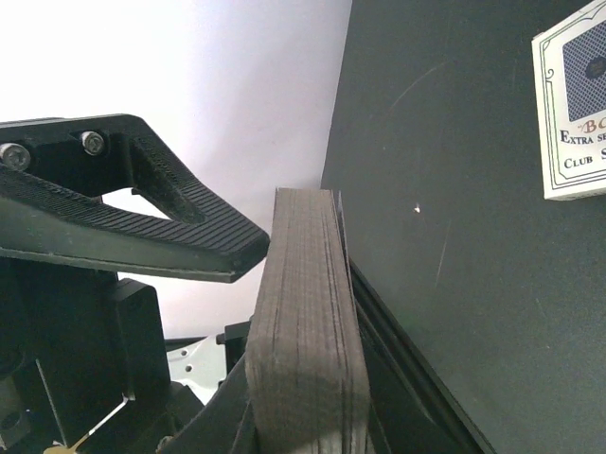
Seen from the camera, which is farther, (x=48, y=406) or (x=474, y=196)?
(x=474, y=196)

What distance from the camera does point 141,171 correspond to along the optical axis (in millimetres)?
116

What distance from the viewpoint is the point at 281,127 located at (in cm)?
59.1

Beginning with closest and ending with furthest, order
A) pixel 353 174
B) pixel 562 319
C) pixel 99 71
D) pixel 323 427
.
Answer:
pixel 323 427, pixel 562 319, pixel 353 174, pixel 99 71

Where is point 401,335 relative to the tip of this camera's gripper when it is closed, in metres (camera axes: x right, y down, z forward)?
(0.094, 0.069, 0.257)

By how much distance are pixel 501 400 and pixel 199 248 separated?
0.24 meters

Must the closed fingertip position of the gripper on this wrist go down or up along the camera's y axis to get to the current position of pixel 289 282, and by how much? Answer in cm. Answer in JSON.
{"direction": "up", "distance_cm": 2.3}

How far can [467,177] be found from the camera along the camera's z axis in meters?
0.27

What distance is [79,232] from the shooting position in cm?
7.8

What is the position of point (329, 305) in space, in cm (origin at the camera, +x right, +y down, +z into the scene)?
(0.6, 1.4, 6.8)

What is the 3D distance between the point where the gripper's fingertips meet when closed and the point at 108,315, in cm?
9.1

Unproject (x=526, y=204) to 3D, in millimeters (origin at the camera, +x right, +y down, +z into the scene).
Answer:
(137, -14, 221)

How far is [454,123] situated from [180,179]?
0.801 ft

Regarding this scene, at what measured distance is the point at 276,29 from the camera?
0.53 m

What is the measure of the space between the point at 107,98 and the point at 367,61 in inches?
14.03

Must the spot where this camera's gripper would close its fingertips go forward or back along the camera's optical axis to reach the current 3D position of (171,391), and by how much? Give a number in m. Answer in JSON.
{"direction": "forward", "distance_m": 0.068}

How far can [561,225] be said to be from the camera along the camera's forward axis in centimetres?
20.0

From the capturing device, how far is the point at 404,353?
34.4 cm

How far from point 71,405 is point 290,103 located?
1.698ft

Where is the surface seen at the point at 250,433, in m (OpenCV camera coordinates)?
(-0.009, 0.036, 0.065)

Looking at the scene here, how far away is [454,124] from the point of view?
28.4cm

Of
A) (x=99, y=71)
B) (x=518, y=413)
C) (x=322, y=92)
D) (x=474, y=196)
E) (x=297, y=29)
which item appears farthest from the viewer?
(x=322, y=92)

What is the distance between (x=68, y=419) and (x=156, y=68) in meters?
0.49

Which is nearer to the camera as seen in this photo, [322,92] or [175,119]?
[175,119]

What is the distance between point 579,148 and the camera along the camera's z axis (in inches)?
6.80

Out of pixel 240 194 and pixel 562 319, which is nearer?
pixel 562 319

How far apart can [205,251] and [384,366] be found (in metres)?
0.04
